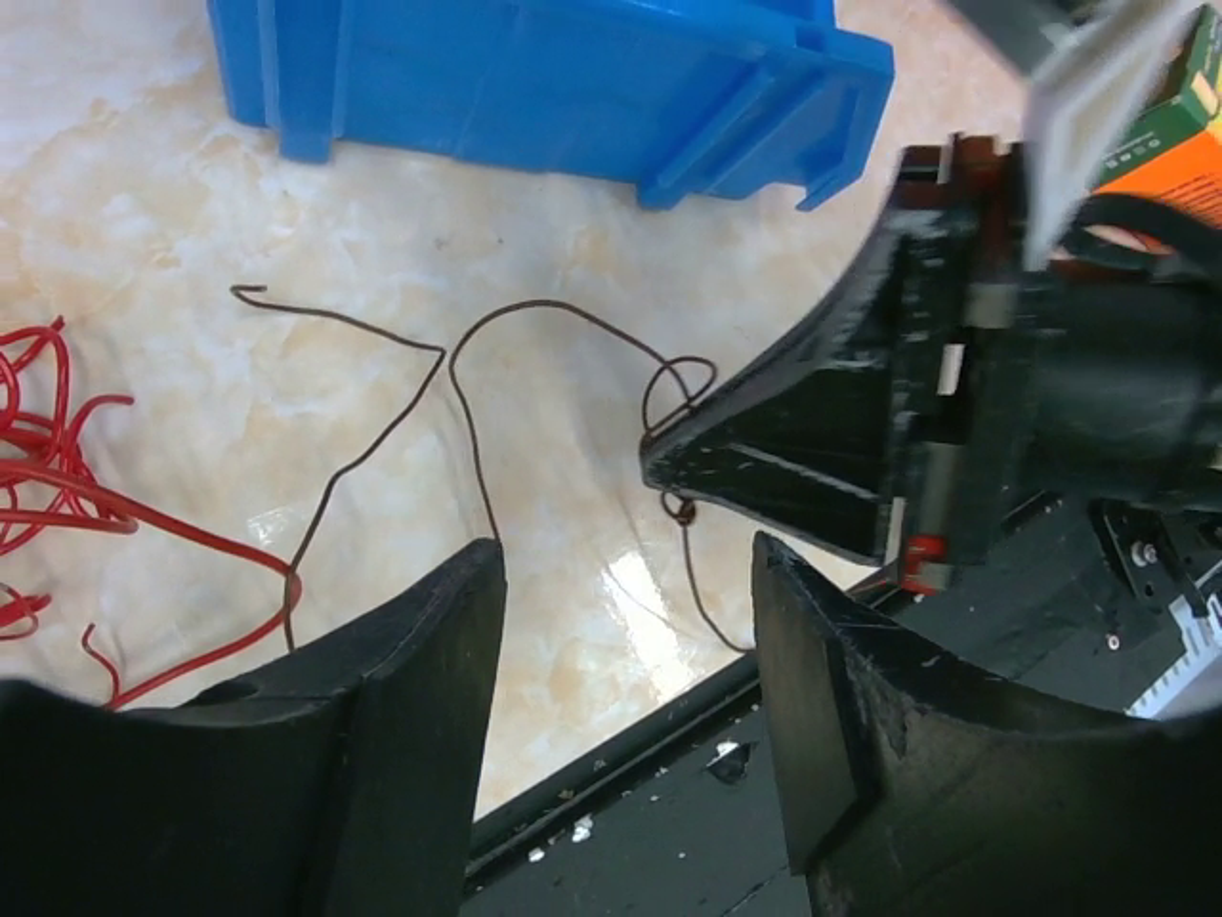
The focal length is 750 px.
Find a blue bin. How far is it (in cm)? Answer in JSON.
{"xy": [673, 96], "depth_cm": 24.3}
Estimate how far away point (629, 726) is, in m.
0.285
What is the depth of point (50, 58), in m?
0.236
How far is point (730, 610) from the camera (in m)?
0.308
